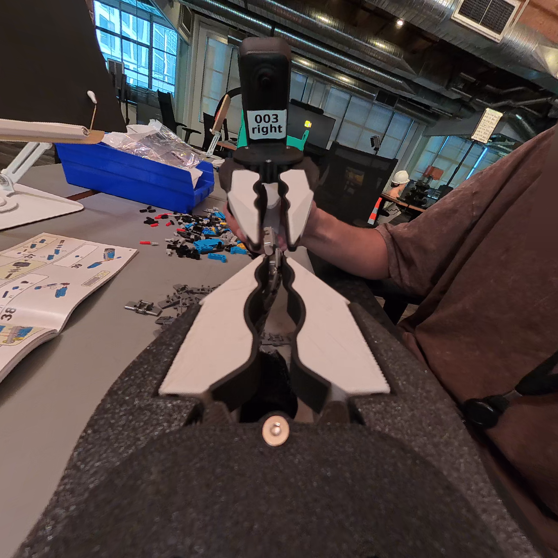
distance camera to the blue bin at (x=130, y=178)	51.9 cm.
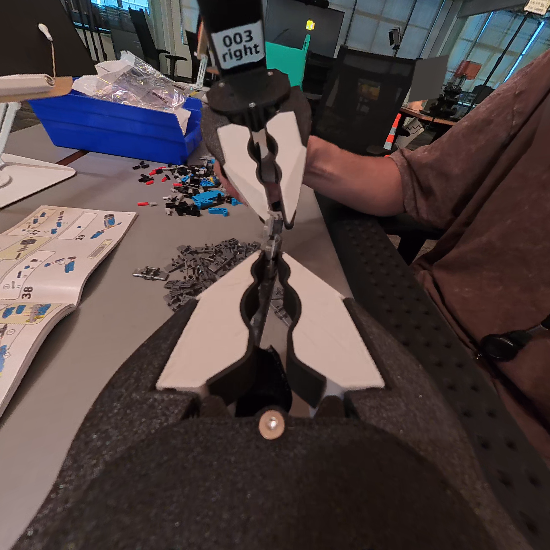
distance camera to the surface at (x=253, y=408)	12.2 cm.
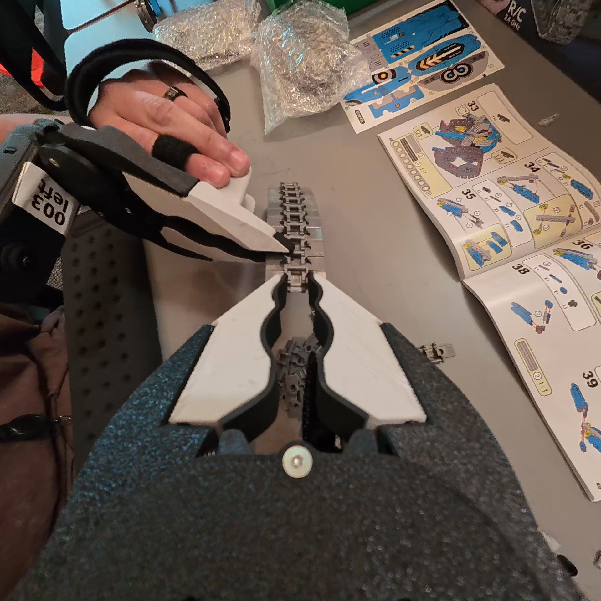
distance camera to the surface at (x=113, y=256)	28.5 cm.
